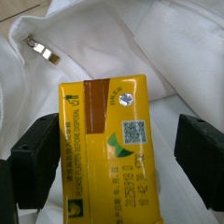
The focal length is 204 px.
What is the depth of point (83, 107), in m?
0.10
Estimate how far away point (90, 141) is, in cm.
9.4
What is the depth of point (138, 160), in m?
0.10
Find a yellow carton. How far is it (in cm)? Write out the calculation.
Pixel: (109, 154)
Edges: (61, 153), (152, 149)
Apparent span = √((152 − 61)² + (153 − 149)²) = 91 px
True span ≈ 4.1 cm
Depth = focal length × true span ÷ apparent span = 204 × 4.1 ÷ 91 = 9.2 cm
